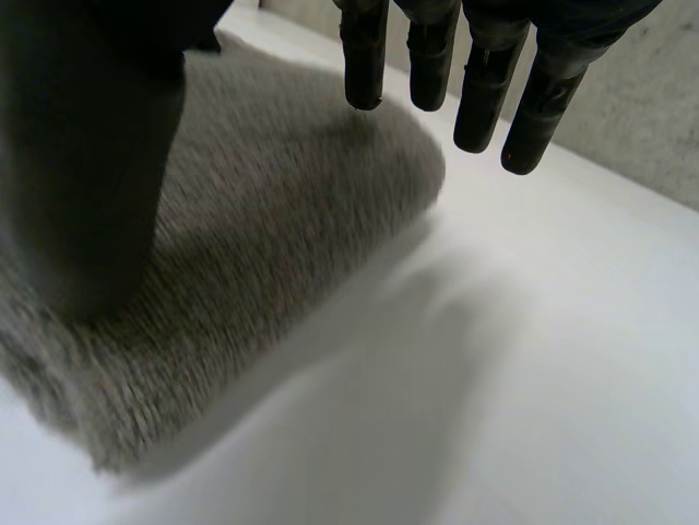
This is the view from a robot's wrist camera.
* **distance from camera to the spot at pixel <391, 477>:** 23 cm
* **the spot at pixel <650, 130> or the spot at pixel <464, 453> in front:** the spot at pixel <464, 453>
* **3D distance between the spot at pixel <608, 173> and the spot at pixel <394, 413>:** 46 cm
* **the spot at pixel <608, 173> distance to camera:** 54 cm
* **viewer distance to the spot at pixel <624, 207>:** 48 cm
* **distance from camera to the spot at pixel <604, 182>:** 51 cm
